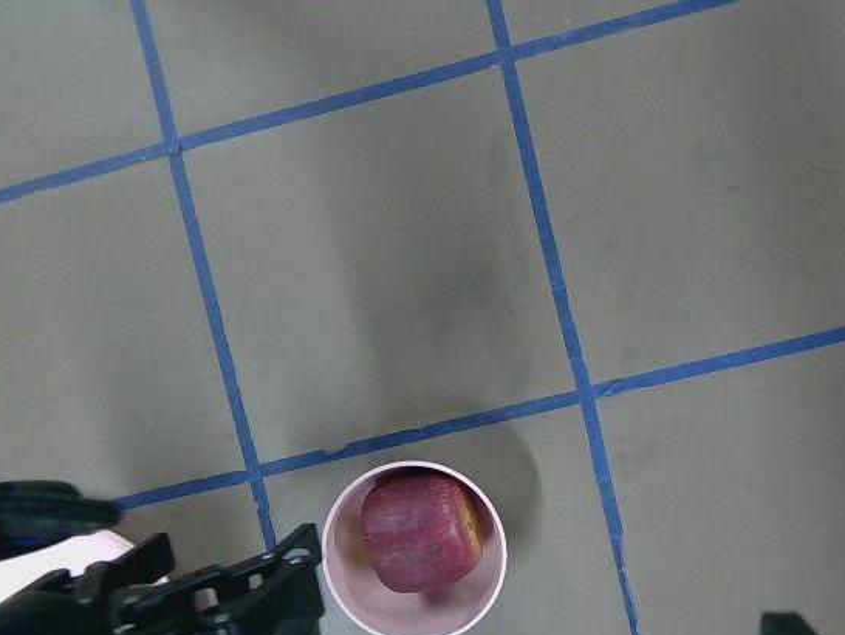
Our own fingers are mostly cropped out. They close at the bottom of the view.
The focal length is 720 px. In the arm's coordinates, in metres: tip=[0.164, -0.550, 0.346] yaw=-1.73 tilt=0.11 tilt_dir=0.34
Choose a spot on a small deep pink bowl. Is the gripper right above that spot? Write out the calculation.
Small deep pink bowl: at (426, 618)
Where the gripper would land: (533, 454)
Offset right in the picture ≈ -0.074 m
Offset up in the picture ≈ -0.104 m
Picture right, in the arm's axes = (cos(yaw), sin(yaw)) = (cos(-1.73), sin(-1.73)) = (-0.159, -0.987)
Picture up, in the arm's axes = (-sin(yaw), cos(yaw)) = (0.987, -0.159)
Move = offset right × picture right + offset up × picture up = -0.074 × (-0.159, -0.987) + (-0.104) × (0.987, -0.159) = (-0.091, 0.090) m
New position = tip + move = (0.164, -0.550) + (-0.091, 0.090) = (0.073, -0.460) m
Length of the move = √((-0.091)² + 0.090²) = 0.128 m
Lined up (within 0.02 m)? 0.128 ≥ 0.02, so no
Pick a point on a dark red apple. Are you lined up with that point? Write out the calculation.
Dark red apple: at (420, 514)
Where the gripper would land: (533, 454)
Offset right in the picture ≈ -0.071 m
Offset up in the picture ≈ -0.028 m
Picture right, in the arm's axes = (cos(yaw), sin(yaw)) = (cos(-1.73), sin(-1.73)) = (-0.159, -0.987)
Picture up, in the arm's axes = (-sin(yaw), cos(yaw)) = (0.987, -0.159)
Move = offset right × picture right + offset up × picture up = -0.071 × (-0.159, -0.987) + (-0.028) × (0.987, -0.159) = (-0.016, 0.075) m
New position = tip + move = (0.164, -0.550) + (-0.016, 0.075) = (0.148, -0.475) m
Length of the move = √((-0.016)² + 0.075²) = 0.077 m
Lined up (within 0.02 m)? 0.077 ≥ 0.02, so no
